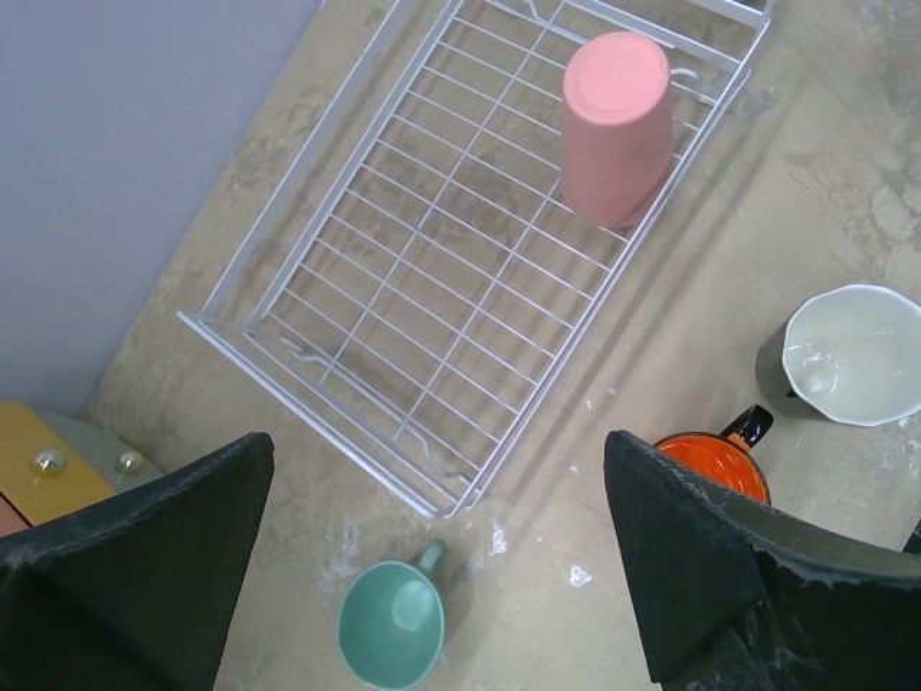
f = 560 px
in camera coordinates (x right, y down, z forward), what is the position of the pink tumbler? use inches.
3.6, -4.9, 13.2
